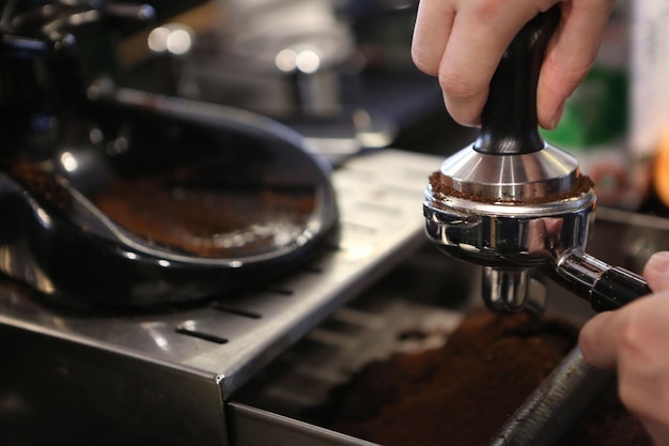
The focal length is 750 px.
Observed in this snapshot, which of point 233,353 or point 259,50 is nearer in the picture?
point 233,353

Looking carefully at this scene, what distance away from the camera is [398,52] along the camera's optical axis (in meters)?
1.42

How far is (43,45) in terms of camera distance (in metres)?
0.55

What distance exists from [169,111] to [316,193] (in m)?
0.17

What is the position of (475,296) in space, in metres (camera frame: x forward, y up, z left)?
(0.71, -0.07, -0.13)

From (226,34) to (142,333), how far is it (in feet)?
2.82

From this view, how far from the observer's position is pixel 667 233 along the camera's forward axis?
0.66 metres

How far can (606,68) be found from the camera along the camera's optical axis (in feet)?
2.41

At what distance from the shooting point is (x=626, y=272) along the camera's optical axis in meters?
0.37

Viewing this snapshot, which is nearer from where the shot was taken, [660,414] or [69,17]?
[660,414]

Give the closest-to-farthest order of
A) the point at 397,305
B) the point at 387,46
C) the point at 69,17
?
the point at 69,17 → the point at 397,305 → the point at 387,46

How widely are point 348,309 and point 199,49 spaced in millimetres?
604

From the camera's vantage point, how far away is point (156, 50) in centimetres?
100

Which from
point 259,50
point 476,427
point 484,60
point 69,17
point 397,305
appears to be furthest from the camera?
point 259,50

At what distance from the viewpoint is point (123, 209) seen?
61 centimetres

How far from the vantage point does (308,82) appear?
43.5 inches

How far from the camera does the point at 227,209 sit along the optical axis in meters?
0.63

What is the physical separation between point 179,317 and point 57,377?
88 millimetres

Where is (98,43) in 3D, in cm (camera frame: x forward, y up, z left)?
(79, 19, 25)

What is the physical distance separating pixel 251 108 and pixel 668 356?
2.92 ft

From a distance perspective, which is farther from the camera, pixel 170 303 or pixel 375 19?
pixel 375 19

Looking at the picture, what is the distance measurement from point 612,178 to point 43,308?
0.54 m

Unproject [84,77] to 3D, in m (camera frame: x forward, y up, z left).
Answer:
(0.70, 0.14, 0.23)
